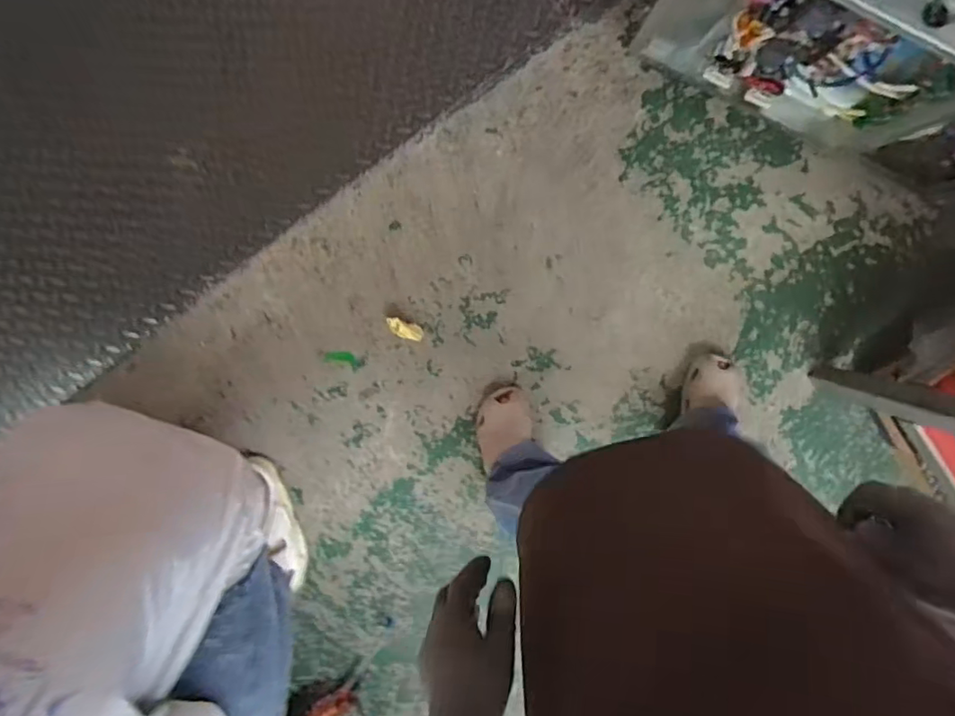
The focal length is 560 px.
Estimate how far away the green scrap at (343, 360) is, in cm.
109.5
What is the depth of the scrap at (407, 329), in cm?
107.3
